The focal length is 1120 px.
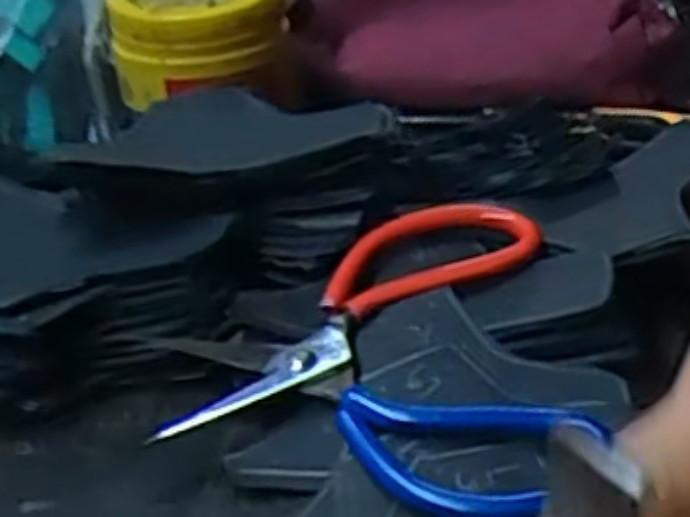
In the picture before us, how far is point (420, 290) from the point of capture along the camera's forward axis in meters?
0.448

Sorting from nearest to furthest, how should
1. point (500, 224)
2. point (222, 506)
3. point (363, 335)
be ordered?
point (222, 506) → point (363, 335) → point (500, 224)

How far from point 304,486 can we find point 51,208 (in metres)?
0.203

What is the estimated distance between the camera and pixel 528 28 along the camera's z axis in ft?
2.090

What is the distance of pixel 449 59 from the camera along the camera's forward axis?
0.653 meters

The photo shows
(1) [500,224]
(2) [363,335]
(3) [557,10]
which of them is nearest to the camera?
(2) [363,335]

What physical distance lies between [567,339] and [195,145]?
0.188 m

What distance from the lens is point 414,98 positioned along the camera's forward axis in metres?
0.670

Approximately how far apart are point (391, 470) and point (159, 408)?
11.7 centimetres

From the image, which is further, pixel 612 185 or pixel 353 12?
pixel 353 12

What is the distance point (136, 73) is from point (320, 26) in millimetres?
121

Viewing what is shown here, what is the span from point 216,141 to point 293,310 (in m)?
0.097

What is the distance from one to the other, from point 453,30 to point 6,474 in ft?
1.196

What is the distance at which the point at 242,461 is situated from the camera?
1.329 feet

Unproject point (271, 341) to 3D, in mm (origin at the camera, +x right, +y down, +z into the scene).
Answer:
(-28, 32, 438)

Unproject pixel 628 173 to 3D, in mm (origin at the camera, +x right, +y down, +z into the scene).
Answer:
(130, -39, 509)

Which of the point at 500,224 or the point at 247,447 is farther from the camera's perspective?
the point at 500,224

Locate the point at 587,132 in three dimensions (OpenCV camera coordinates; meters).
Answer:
(0.133, -0.070, 0.610)

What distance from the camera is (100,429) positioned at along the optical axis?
0.440m

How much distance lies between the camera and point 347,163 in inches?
19.12

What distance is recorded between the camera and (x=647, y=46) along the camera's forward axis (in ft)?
2.097

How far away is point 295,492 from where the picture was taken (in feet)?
1.289

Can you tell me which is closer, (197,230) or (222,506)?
(222,506)
